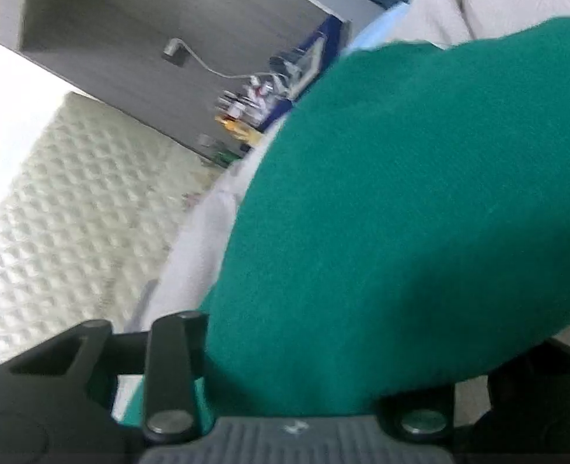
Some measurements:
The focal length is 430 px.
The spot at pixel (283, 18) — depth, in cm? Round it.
That's 132 centimeters.
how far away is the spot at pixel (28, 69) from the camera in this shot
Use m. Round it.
Roughly 1.18 meters.
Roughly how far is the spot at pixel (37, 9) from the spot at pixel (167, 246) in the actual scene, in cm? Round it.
Around 86 centimeters, point to point.
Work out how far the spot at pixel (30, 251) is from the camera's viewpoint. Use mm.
It's 948 millimeters away.
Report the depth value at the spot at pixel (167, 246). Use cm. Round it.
It's 116 centimeters away.
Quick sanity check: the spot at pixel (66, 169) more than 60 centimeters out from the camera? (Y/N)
Y.
